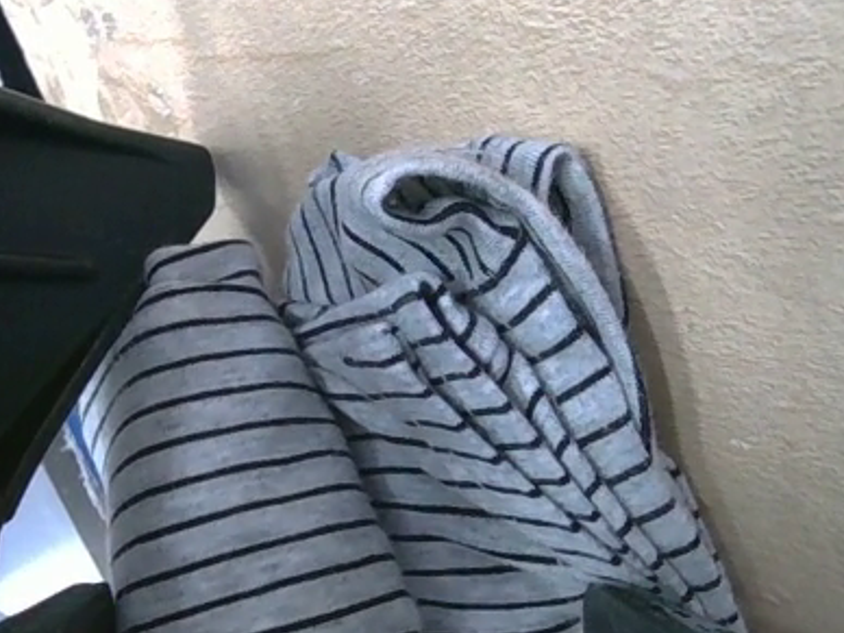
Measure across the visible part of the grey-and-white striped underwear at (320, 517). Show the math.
Actual size ≈ 7.7 cm
Endpoints: (115, 585), (646, 410)
Size in pixels = √((646 - 115)² + (585 - 410)²) = 559 px
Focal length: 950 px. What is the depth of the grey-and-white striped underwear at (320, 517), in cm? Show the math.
Depth = focal length × actual size / size in pixels = 950 × 7.7 / 559 = 13.1 cm
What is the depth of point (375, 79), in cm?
13.6
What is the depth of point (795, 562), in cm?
12.1
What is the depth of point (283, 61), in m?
0.150
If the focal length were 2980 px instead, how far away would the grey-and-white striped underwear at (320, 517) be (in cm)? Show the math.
Depth = focal length × actual size / size in pixels = 2980 × 7.7 / 559 = 41.0 cm
